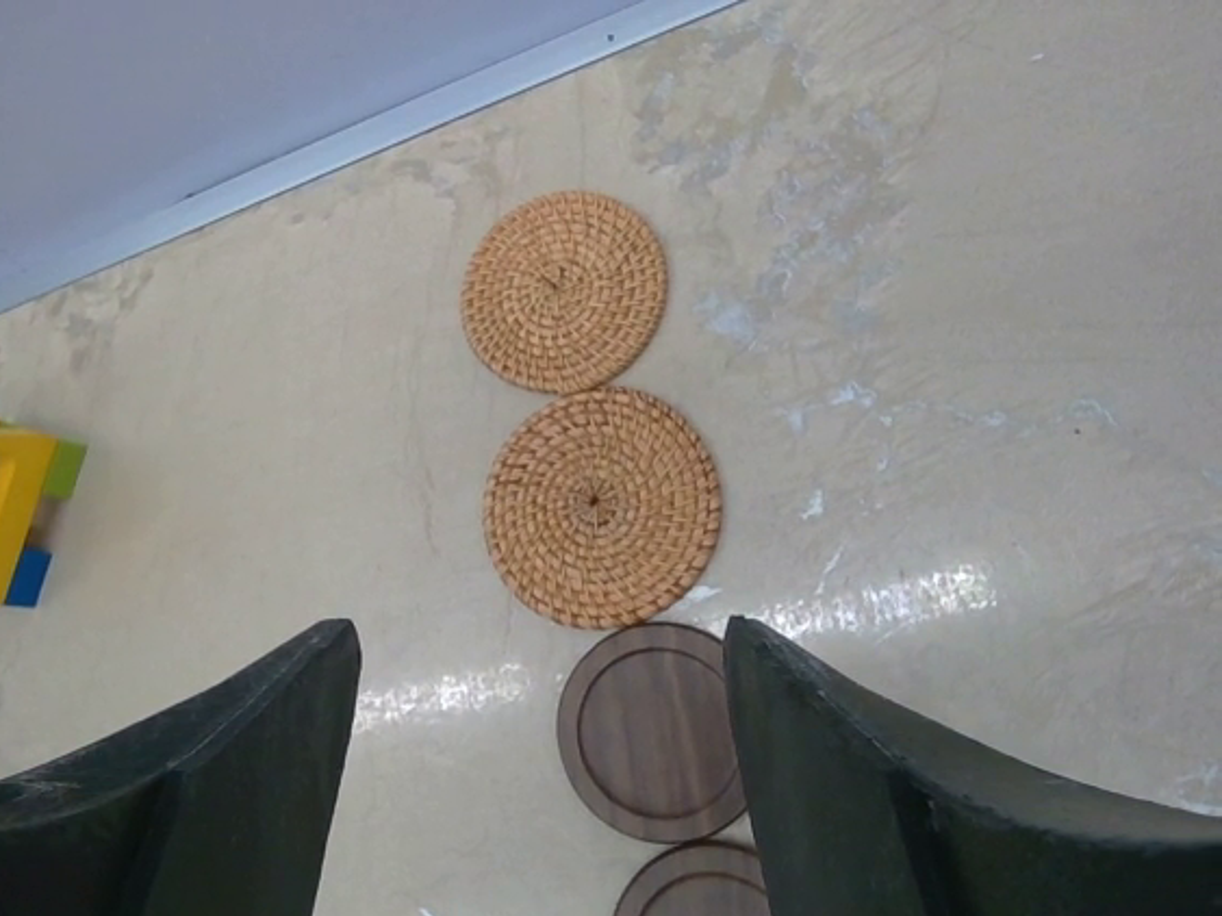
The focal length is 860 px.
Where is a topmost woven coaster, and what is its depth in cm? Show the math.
Pixel: (563, 294)
Edges: (507, 379), (622, 206)
Size in the image = √((622 - 507)² + (379 - 206)²) = 208 px
Actual size ≈ 9.7 cm
Depth = focal length × actual size / size in the image = 860 × 9.7 / 208 = 40.1 cm
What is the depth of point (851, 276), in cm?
36.2
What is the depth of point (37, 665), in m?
0.472
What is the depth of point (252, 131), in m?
0.469
